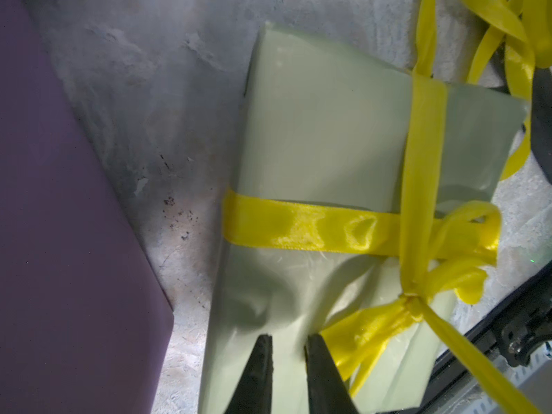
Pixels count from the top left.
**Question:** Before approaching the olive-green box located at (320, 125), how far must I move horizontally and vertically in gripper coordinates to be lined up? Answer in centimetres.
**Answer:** right by 1.3 and up by 7.5

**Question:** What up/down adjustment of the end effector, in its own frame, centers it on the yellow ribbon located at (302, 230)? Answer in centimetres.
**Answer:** up by 3.5

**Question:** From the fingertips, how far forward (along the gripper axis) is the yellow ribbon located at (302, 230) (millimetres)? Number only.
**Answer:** 25

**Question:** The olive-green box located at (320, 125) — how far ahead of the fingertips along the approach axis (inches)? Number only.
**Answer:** 1.4

